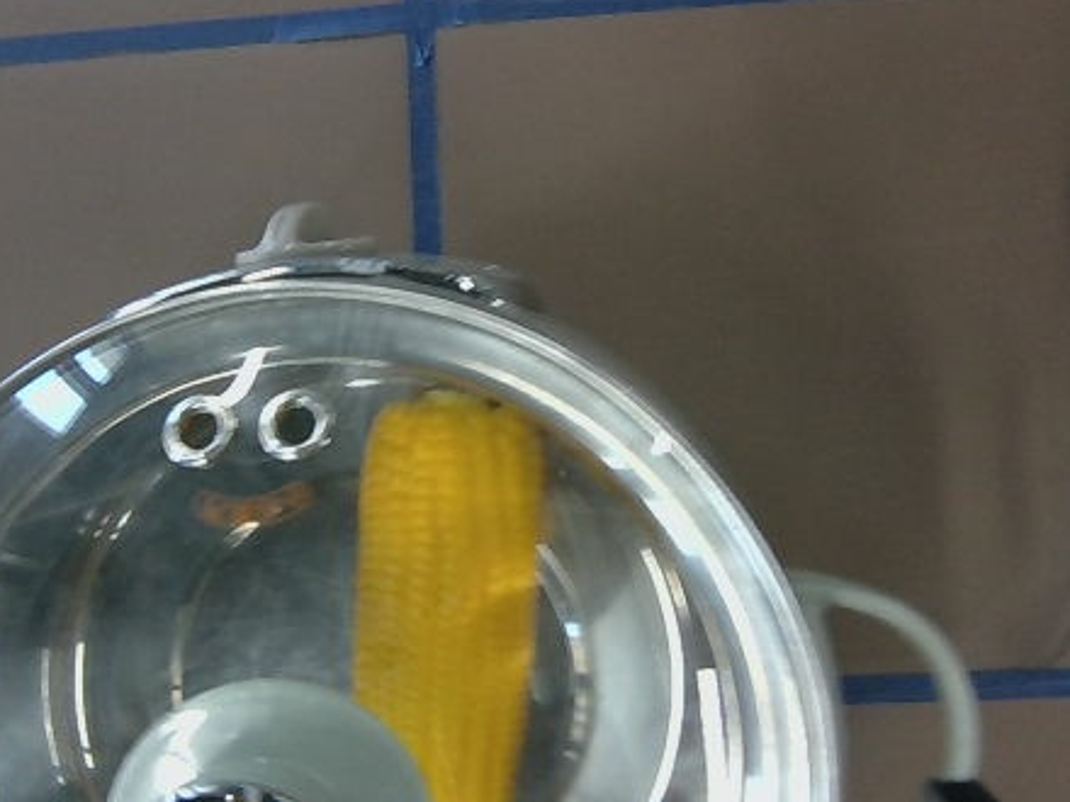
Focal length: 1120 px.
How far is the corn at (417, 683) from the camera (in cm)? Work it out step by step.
Physical size ≈ 4.6 cm
Opposite edges: (355, 681), (525, 688)
Size in pixels = √((525 - 355)² + (688 - 681)²) = 170 px
Depth = focal length · physical size / size in pixels = 1120 · 4.6 / 170 = 30.3 cm
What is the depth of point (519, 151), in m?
0.38
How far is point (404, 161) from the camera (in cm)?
38.5
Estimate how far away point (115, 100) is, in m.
0.39
